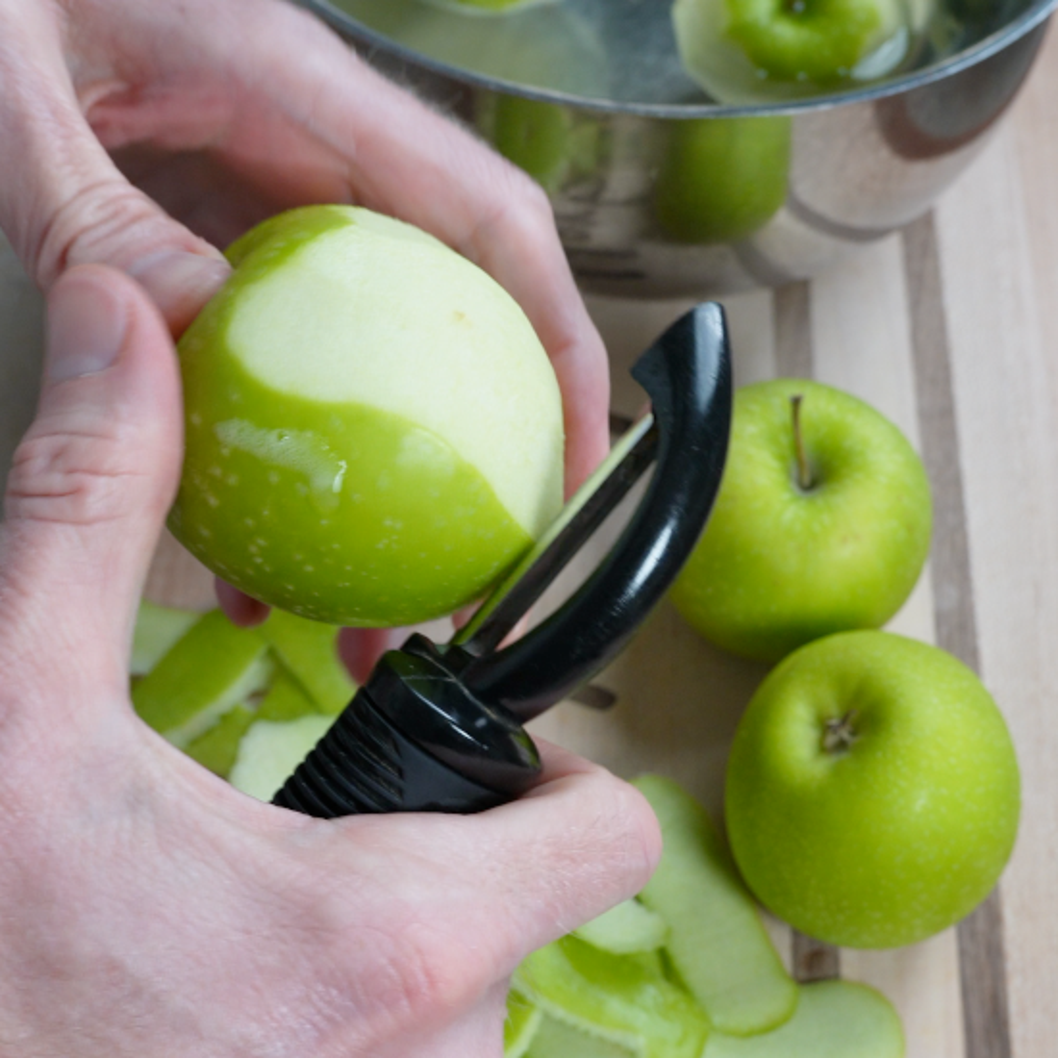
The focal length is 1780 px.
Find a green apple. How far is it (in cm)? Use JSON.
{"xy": [362, 422], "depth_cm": 31.7}
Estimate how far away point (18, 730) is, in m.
0.284
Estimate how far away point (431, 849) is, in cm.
30.6
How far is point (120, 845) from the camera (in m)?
0.288
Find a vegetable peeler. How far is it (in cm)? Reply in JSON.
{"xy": [497, 685], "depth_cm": 31.7}
